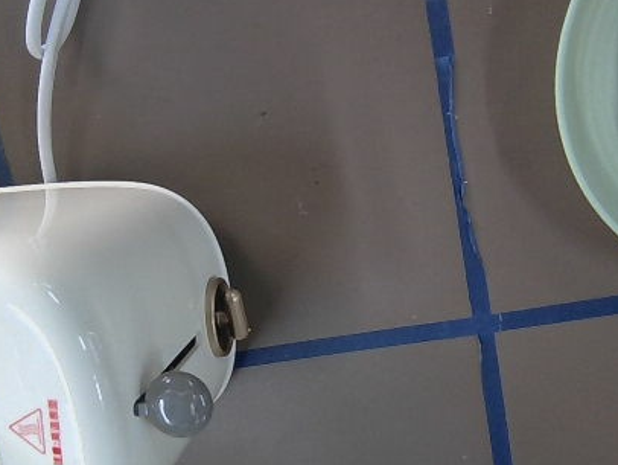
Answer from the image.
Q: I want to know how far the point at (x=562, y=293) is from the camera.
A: 36.3 centimeters.
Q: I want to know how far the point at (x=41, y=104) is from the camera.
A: 37.1 centimeters.
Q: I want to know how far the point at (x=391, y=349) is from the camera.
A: 38.1 centimeters.
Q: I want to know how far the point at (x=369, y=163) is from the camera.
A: 36.4 centimeters.
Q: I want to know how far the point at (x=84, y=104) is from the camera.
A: 37.6 centimeters.
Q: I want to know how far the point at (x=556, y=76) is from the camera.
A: 32.4 centimeters.
